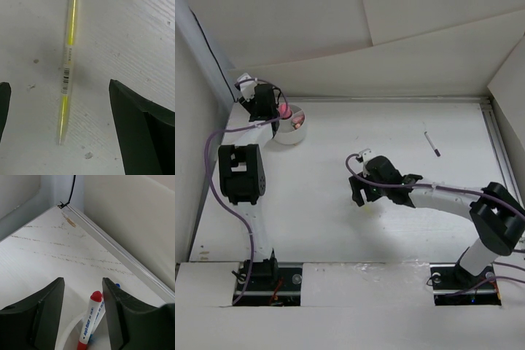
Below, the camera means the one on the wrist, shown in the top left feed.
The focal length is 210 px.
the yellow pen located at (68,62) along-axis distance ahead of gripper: 1.7 inches
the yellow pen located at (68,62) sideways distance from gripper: right: 0.3 inches
